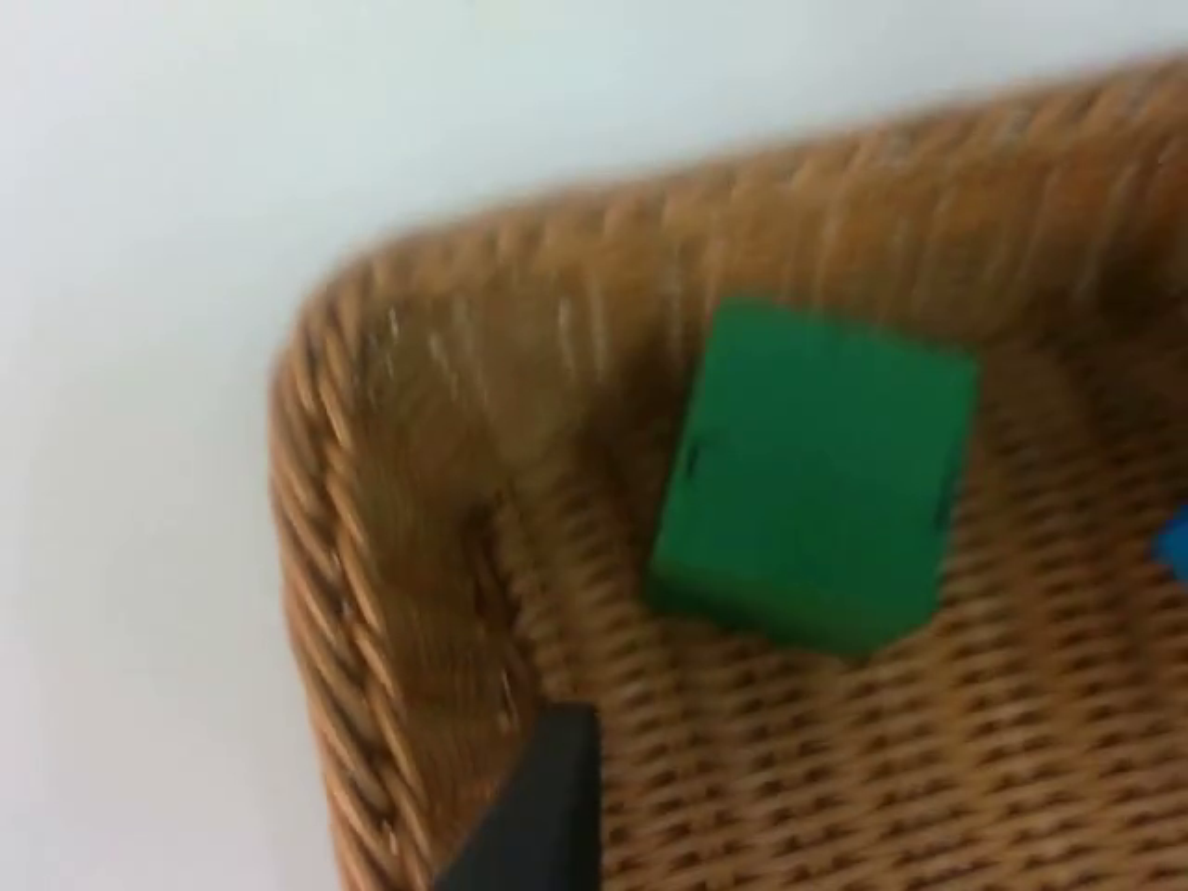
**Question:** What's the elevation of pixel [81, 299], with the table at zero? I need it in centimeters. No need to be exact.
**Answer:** 0 cm

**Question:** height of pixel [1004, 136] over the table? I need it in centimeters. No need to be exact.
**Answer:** 6 cm

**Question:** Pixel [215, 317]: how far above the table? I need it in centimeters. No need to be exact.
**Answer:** 0 cm

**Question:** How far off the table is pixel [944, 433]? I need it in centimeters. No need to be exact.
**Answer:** 6 cm

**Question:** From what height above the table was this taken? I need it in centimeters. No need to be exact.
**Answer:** 26 cm

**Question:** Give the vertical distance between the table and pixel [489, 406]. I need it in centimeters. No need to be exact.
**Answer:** 3 cm

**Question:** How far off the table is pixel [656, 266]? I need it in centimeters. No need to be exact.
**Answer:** 6 cm

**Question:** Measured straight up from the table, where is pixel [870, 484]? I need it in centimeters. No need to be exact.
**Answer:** 6 cm

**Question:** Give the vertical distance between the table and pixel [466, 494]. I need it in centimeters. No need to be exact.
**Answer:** 2 cm

